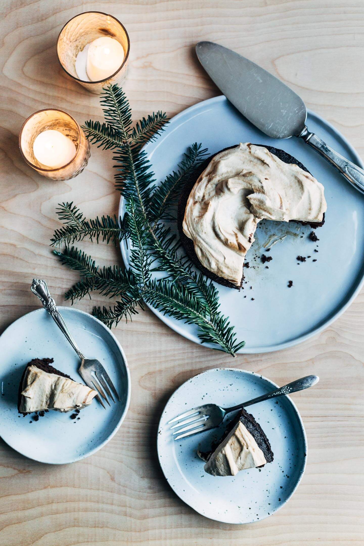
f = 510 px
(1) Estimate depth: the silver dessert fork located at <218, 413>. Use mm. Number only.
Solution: 542
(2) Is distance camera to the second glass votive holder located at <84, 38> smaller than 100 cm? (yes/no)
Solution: yes
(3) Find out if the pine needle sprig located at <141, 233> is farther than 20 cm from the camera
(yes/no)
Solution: yes
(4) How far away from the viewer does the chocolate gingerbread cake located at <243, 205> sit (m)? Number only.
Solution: 0.519
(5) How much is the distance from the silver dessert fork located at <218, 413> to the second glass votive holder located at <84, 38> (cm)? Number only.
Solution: 42.7
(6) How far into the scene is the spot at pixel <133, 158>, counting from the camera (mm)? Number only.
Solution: 544
